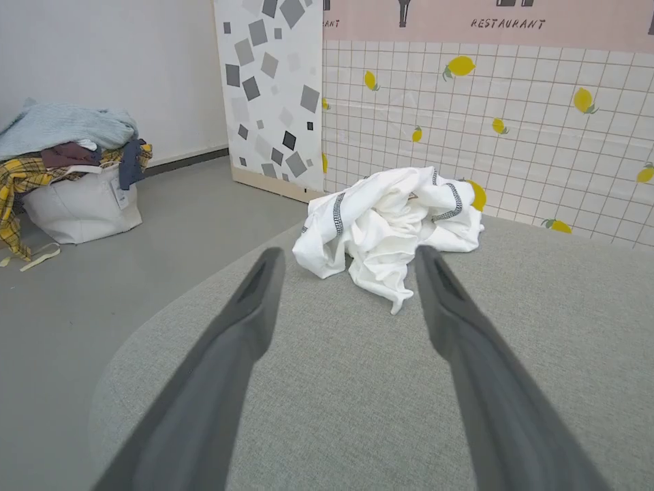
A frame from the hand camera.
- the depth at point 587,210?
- roughly 85.7 centimetres
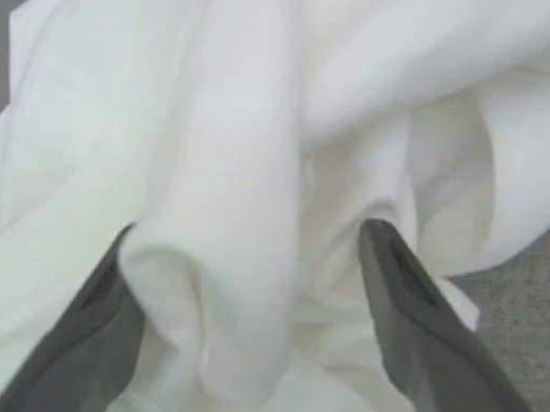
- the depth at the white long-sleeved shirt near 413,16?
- roughly 8.7 centimetres
